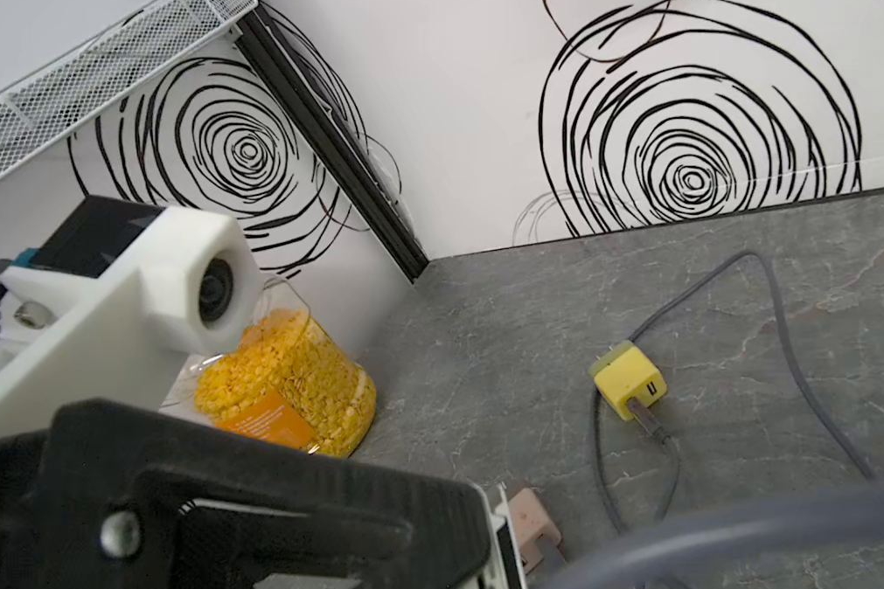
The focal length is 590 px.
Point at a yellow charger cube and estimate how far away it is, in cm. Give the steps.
Location: (627, 376)
Edge pixels: (607, 353), (649, 405)
Size in the image = sqrt((649 - 607)^2 + (405 - 353)^2) = 67 px
Actual size: about 4.8 cm
Depth = focal length * actual size / size in the image = 590 * 4.8 / 67 = 42.3 cm
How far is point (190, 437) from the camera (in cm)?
11.1
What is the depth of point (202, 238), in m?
0.16
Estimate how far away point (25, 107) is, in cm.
51.0
